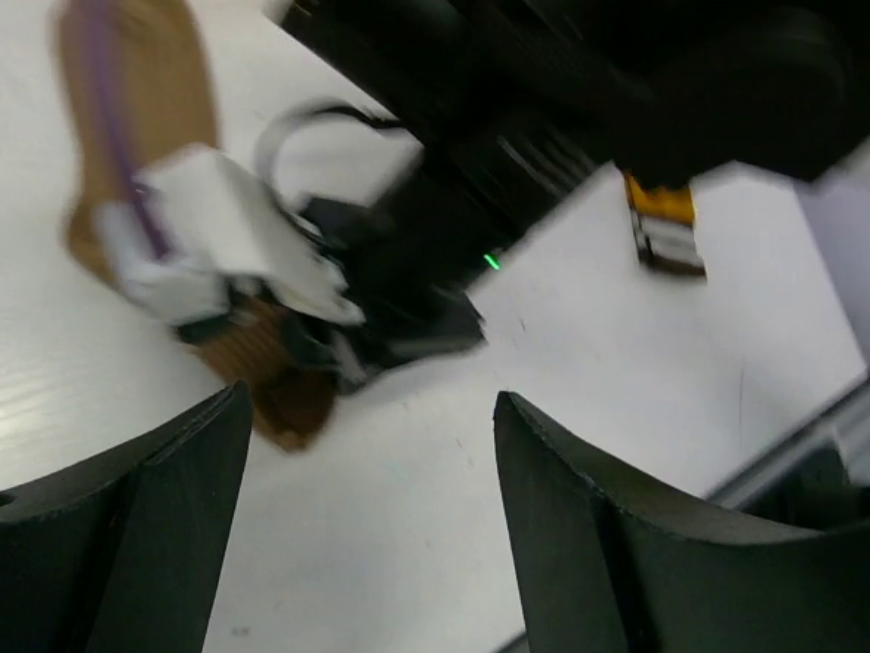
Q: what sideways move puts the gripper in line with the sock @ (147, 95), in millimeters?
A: 134 millimeters to the left
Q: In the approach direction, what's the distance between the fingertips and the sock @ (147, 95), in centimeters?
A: approximately 22.1 centimeters
